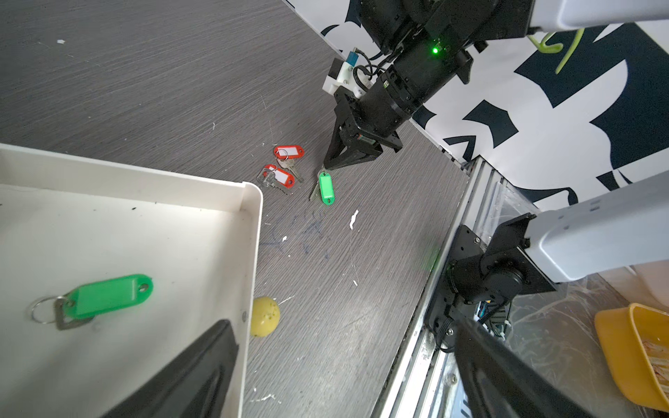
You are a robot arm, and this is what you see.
required lateral move for the small yellow ball @ [264, 316]: left
forward distance from the fingertips along the gripper's axis to the small yellow ball @ [264, 316] (millimeters): 61
